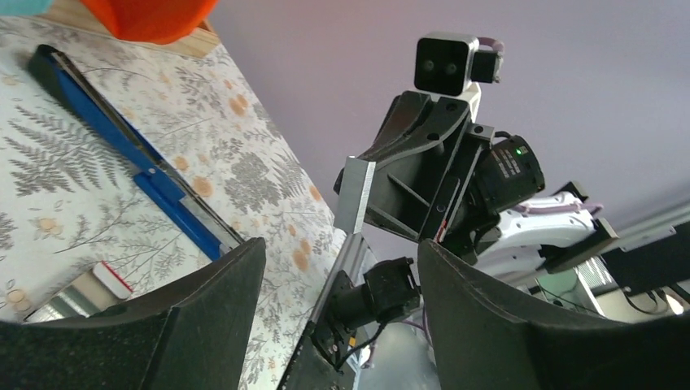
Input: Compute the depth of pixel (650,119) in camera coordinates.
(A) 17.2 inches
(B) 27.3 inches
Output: B
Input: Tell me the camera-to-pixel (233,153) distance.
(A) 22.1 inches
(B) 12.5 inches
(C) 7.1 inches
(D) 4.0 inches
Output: A
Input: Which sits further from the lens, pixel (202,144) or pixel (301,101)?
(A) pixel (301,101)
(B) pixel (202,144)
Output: A
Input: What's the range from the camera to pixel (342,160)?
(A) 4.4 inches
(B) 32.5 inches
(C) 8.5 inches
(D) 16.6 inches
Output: B
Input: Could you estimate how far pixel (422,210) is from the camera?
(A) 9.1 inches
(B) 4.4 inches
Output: A
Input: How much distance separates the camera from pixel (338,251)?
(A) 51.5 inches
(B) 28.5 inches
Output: B
